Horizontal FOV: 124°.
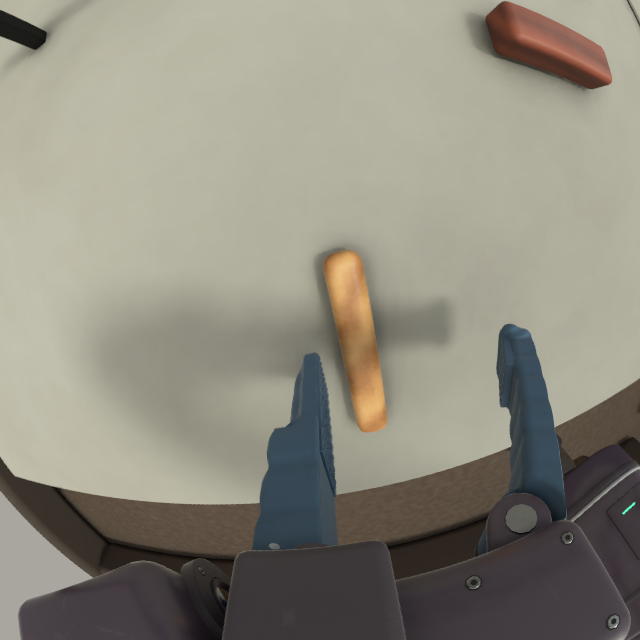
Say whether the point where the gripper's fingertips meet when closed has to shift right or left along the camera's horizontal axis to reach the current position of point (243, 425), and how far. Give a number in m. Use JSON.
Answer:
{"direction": "left", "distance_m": 0.071}

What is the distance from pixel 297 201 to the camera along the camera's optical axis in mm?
185

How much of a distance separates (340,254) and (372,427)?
0.138m

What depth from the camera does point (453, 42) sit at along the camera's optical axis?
0.139 metres

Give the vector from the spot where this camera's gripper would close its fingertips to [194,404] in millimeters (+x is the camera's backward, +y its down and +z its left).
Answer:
(-38, 38, 114)

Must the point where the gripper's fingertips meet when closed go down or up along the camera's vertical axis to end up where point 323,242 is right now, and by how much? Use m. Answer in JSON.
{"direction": "up", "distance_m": 0.089}

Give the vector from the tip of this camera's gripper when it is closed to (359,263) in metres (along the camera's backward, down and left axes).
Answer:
(0.017, -0.073, -0.022)

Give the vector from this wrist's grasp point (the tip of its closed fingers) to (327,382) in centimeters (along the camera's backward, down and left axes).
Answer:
(-3.3, 1.3, -0.3)

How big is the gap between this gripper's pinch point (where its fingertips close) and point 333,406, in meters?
0.055

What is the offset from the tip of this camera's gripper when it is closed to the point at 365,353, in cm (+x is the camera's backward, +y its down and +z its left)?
(-0.2, -1.4, -2.8)

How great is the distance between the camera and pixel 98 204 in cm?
17.6

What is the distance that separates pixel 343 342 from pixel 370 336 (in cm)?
1.9

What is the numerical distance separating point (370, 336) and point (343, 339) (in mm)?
19

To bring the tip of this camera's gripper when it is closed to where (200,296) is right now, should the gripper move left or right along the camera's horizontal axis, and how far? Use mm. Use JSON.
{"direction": "left", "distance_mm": 91}

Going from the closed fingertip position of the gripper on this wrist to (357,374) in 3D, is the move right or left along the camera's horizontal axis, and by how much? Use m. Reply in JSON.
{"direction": "right", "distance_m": 0.024}

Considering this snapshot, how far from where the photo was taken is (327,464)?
0.380 ft

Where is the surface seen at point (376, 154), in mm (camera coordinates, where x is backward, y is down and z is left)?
(-175, -111, -38)

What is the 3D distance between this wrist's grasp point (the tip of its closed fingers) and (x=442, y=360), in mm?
103

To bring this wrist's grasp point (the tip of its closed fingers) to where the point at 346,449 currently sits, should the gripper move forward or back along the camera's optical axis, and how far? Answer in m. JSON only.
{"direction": "forward", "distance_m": 0.060}

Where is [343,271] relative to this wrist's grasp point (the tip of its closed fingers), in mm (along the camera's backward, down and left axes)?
(18, -67, -12)
